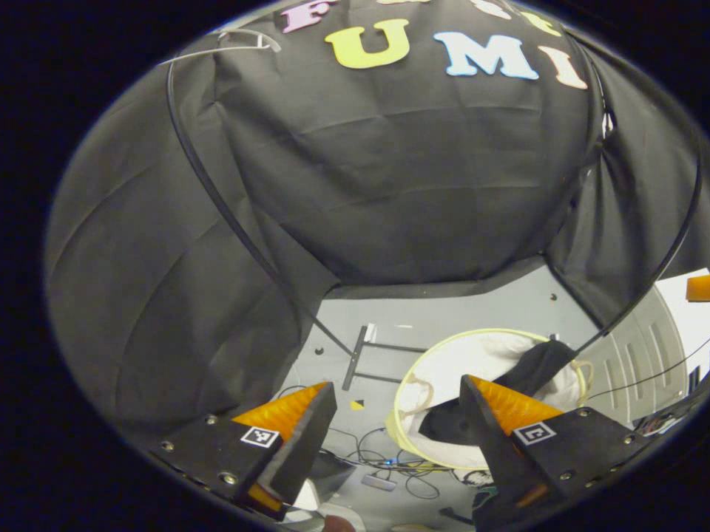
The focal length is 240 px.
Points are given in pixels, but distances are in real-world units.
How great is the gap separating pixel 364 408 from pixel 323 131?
3.840ft

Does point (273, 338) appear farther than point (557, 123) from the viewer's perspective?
Yes

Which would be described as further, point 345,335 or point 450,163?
point 345,335

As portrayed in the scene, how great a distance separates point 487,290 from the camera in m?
1.04

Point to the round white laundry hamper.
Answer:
[472, 355]

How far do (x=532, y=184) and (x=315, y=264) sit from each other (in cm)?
111.7

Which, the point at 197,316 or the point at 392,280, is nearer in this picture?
the point at 197,316

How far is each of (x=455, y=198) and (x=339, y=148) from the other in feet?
1.68

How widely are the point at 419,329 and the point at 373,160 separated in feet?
2.68

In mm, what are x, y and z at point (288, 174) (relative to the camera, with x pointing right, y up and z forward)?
(-292, 430, 892)

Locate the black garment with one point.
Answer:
(527, 373)

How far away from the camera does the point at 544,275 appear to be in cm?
98.2

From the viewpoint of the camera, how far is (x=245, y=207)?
0.88 meters

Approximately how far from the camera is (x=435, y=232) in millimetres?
982

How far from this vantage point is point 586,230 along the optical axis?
27.86 inches

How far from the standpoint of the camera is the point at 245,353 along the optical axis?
0.83m

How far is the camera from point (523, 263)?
108.9 cm

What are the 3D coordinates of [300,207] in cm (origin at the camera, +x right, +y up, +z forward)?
(-24.8, 29.3, 100.3)

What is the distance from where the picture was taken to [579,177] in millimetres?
587
